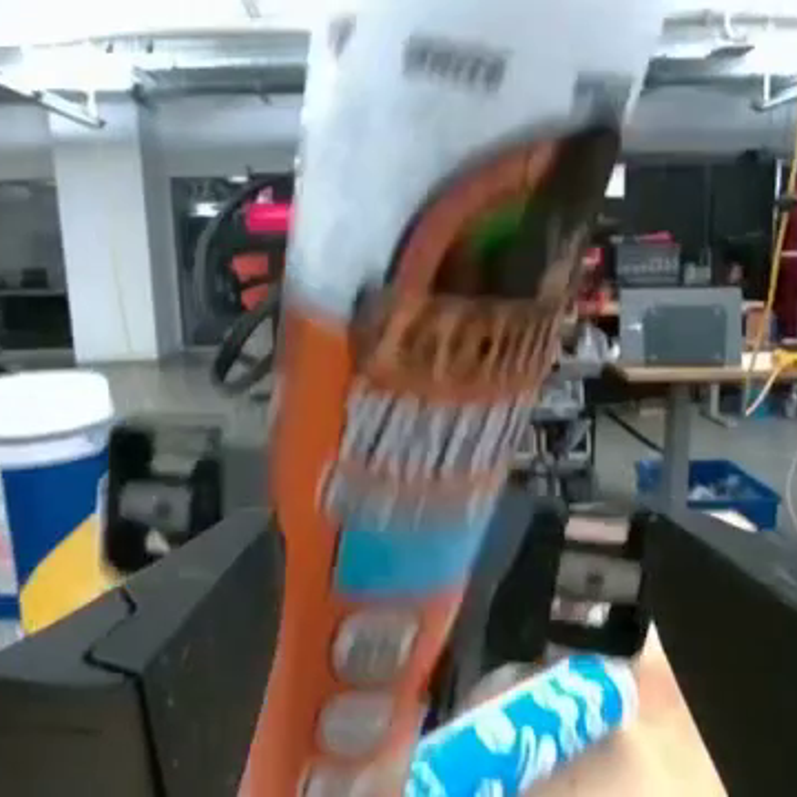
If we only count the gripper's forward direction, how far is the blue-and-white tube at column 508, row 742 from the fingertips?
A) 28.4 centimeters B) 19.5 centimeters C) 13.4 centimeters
B)
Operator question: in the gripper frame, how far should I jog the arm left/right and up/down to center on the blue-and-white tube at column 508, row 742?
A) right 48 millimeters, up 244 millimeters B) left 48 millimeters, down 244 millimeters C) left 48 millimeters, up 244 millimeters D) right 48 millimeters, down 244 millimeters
D)
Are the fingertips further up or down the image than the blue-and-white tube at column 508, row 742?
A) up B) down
A)
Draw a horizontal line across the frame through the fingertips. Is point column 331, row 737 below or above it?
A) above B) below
B)
